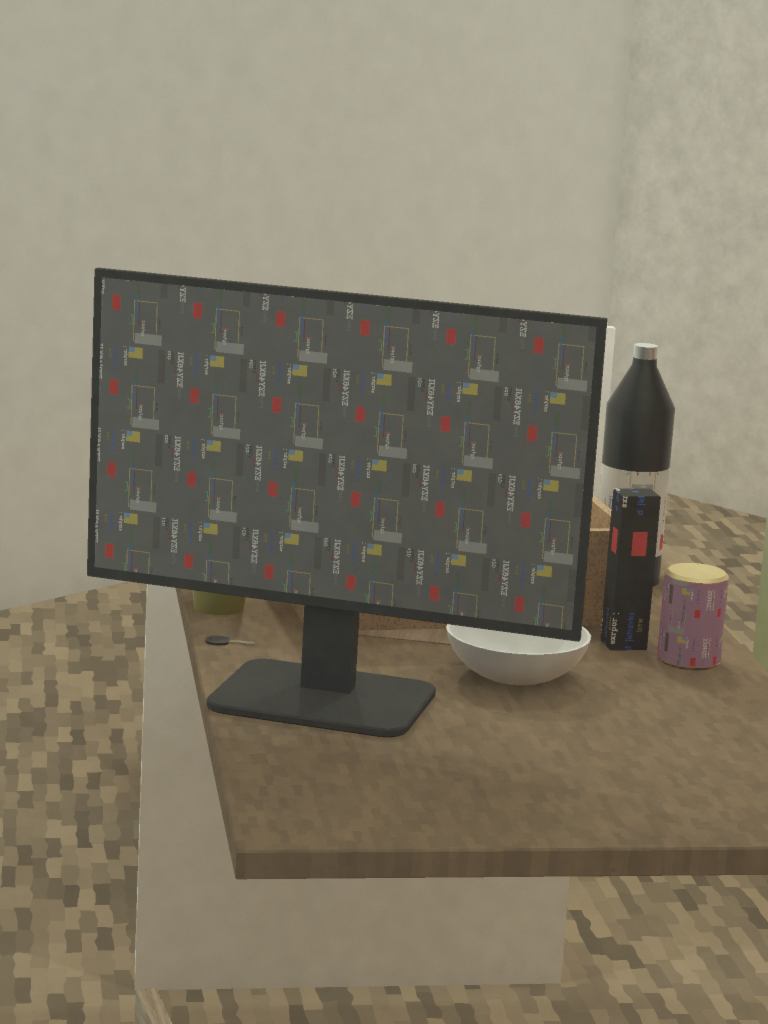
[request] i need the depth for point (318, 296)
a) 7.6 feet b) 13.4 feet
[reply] a
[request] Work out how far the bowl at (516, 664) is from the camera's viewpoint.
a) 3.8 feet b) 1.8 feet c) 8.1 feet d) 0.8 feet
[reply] c
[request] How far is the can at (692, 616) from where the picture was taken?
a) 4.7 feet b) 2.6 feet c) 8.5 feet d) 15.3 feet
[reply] c
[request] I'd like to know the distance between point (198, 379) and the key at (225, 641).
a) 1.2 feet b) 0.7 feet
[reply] a
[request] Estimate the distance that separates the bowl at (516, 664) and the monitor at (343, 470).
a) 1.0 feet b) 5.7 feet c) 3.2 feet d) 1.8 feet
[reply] a
